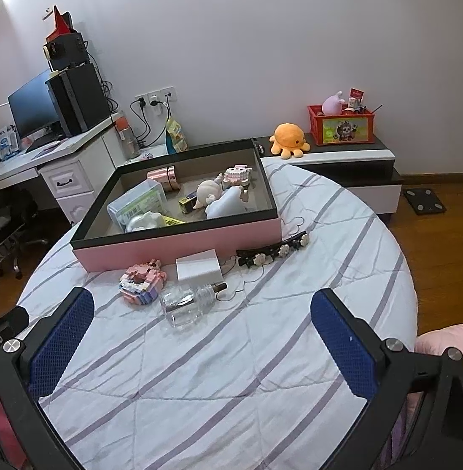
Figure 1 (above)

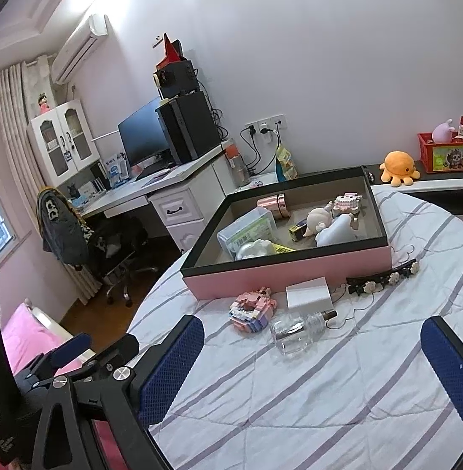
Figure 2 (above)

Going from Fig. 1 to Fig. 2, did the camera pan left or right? left
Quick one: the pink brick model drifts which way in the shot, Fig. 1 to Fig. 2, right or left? right
